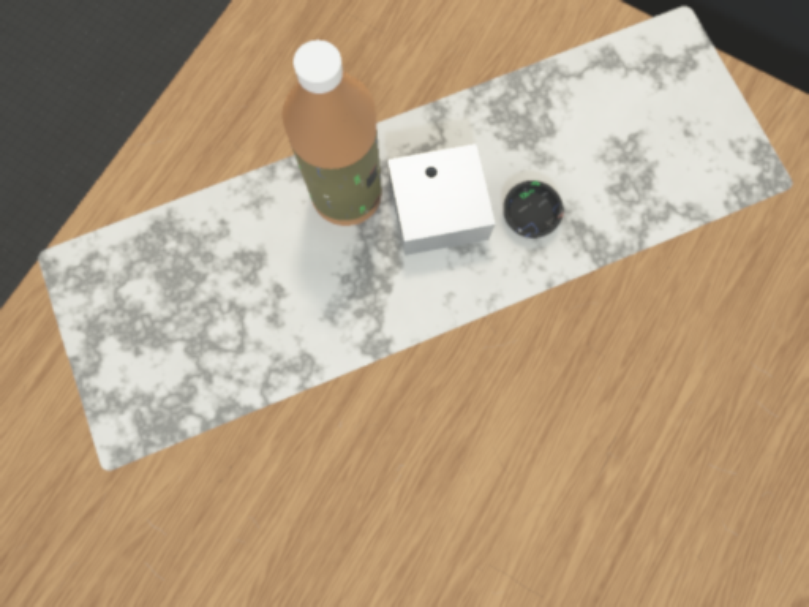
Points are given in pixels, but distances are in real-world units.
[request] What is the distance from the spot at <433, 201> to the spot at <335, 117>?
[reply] 15 centimeters
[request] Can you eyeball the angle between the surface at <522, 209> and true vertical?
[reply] 90°
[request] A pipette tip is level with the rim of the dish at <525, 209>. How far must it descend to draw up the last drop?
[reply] 1 centimeter
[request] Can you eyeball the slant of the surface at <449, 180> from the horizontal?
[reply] 0°
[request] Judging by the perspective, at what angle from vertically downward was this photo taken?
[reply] 13°
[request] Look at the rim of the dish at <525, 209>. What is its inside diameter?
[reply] 5 centimeters
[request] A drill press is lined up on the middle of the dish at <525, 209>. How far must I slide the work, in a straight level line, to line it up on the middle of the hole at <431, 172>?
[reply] 10 centimeters
